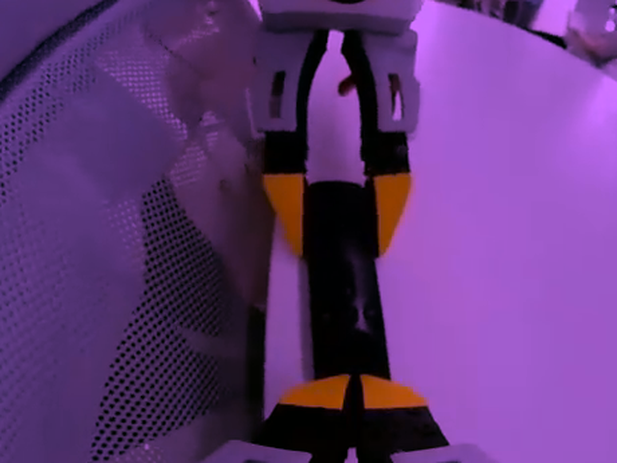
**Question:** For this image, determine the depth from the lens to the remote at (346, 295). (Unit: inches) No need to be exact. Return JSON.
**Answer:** {"estimate_in": 5}

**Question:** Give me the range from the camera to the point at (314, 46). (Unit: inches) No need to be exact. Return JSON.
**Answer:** {"estimate_in": 5}

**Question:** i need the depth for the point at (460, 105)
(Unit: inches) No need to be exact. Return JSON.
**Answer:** {"estimate_in": 10}

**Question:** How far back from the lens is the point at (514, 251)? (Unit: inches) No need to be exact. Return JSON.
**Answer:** {"estimate_in": 6}

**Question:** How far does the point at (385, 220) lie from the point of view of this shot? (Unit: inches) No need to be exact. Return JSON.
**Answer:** {"estimate_in": 6}

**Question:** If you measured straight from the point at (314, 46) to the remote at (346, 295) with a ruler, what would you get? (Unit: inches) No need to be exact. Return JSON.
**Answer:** {"estimate_in": 5}

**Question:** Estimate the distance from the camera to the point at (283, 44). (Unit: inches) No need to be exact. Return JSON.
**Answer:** {"estimate_in": 5}

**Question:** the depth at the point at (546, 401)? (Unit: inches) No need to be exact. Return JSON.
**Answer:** {"estimate_in": 4}

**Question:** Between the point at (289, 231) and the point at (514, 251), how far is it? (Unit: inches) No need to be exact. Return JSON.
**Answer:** {"estimate_in": 6}

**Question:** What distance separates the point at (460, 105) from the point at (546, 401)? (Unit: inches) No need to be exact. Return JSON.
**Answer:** {"estimate_in": 11}

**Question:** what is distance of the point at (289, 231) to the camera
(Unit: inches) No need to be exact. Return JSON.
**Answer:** {"estimate_in": 6}

